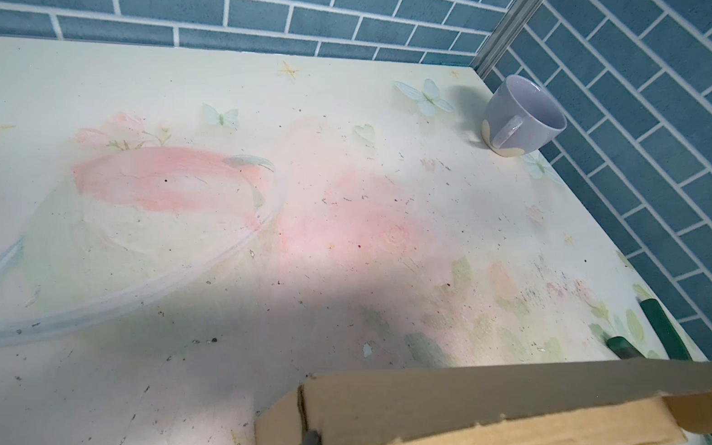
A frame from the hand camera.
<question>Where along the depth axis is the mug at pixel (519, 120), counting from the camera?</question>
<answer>50.5 centimeters</answer>
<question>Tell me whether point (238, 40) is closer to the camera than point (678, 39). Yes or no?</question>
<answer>Yes</answer>
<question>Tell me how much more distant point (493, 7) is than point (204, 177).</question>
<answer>39.1 centimeters</answer>
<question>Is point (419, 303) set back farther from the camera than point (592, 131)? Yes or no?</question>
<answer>No</answer>
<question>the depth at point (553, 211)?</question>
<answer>56.3 centimeters</answer>
